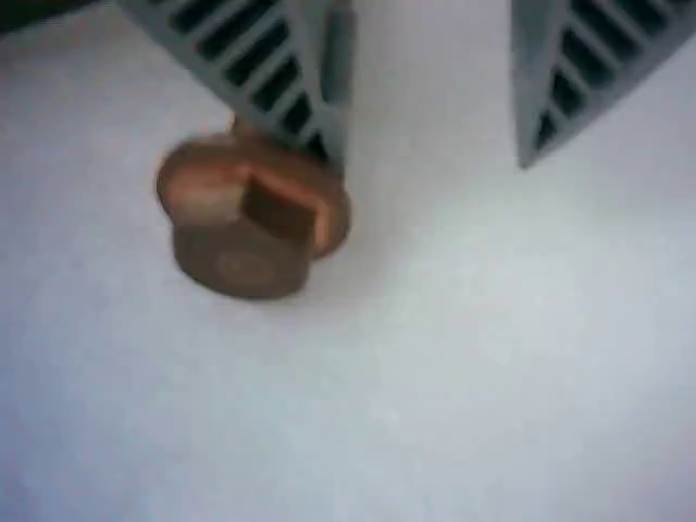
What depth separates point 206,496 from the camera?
0.181 m

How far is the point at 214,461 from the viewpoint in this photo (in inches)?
6.91

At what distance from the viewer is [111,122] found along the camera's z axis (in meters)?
0.126

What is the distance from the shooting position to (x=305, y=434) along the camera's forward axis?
0.170 metres

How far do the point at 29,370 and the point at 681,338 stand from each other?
0.205m

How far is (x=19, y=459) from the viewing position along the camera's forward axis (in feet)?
0.577

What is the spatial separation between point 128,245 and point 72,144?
3.0 centimetres

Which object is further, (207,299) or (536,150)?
(207,299)

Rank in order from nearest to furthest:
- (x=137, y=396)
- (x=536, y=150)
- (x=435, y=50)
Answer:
(x=536, y=150), (x=435, y=50), (x=137, y=396)

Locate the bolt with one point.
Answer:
(252, 223)

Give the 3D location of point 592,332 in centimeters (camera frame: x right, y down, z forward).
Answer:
(7.9, 2.4, 15.3)

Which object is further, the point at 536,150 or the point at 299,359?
the point at 299,359

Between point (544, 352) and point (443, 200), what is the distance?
0.062 meters

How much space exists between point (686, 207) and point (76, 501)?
0.734 ft

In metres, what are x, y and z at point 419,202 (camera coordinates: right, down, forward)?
(0.023, -0.014, 0.135)

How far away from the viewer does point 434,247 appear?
0.140 meters

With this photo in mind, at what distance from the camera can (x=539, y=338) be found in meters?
0.154

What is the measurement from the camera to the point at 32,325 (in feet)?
0.498
